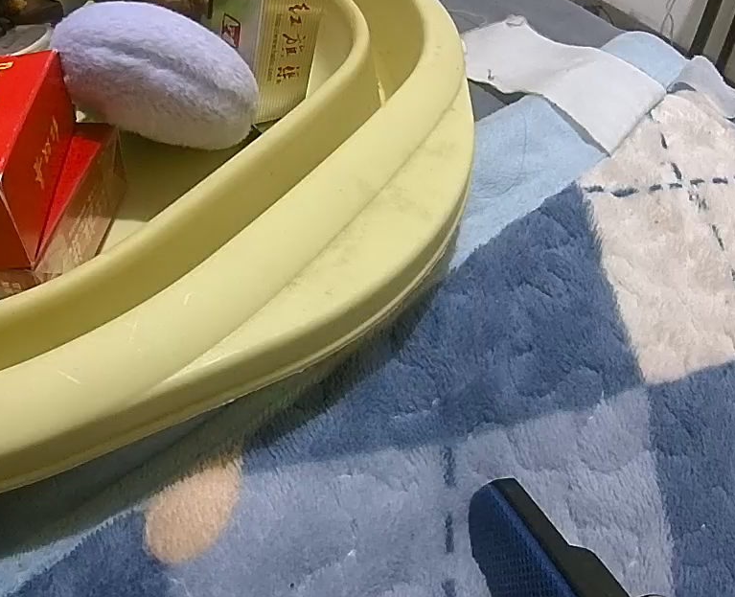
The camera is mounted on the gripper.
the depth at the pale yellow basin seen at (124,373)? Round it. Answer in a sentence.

The camera's distance to the pale yellow basin seen at (124,373) comes out to 0.08 m.

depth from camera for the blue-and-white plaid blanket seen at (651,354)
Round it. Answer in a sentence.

The camera sees the blue-and-white plaid blanket seen at (651,354) at a depth of 0.13 m.

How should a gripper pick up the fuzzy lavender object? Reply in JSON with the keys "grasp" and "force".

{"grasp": "close the jaws across its narrower sides, near the middle", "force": "gentle, since it looks soft"}

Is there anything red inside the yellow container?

Yes, red packaging.

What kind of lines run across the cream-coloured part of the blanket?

Dark blue dashed lines that cross

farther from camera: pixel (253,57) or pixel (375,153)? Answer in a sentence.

Given pixel (253,57) and pixel (375,153), the farther one from the lens is pixel (253,57).

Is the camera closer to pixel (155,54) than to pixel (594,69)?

Yes.

